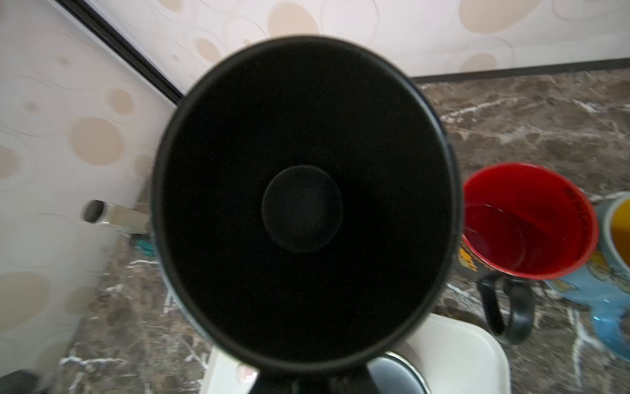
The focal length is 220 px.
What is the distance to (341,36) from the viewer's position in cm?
41.7

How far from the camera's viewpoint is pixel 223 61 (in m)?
0.064

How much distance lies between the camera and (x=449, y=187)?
67 millimetres

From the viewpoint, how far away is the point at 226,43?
48.6cm

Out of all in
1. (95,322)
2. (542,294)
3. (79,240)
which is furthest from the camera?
(79,240)

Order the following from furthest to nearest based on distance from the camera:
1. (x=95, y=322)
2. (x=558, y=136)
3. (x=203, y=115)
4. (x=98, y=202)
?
(x=95, y=322)
(x=98, y=202)
(x=558, y=136)
(x=203, y=115)

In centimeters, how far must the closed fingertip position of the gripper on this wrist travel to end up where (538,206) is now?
28.7

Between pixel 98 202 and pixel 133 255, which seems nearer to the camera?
pixel 98 202

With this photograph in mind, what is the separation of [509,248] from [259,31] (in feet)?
1.783

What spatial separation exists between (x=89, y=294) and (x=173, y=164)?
2.377 ft

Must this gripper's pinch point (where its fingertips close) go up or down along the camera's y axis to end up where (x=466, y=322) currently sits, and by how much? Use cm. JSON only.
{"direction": "down", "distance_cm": 9.7}

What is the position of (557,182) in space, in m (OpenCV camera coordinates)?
(0.226, -0.011, 0.204)

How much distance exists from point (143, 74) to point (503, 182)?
798 millimetres

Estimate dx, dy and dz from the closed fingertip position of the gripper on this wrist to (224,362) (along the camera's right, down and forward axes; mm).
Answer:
(-140, 195, 250)

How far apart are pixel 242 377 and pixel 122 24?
2.373 ft

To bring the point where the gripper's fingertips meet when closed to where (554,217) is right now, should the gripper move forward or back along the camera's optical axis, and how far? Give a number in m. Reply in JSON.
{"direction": "forward", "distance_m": 0.128}

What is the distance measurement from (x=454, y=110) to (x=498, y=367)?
34.1 cm

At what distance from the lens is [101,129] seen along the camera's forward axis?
532 millimetres

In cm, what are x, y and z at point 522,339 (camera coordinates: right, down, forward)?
(18.2, 11.8, 19.2)

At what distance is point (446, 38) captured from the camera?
1.239 ft

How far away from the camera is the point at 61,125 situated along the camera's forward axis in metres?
0.470

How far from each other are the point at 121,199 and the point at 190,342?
0.423 meters

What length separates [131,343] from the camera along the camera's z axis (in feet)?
1.360

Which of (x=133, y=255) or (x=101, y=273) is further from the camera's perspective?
(x=101, y=273)

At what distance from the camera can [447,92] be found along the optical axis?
38.9 centimetres

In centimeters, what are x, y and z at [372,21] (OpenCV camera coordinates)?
(10.0, -28.3, 38.2)

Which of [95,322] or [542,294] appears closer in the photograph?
[542,294]
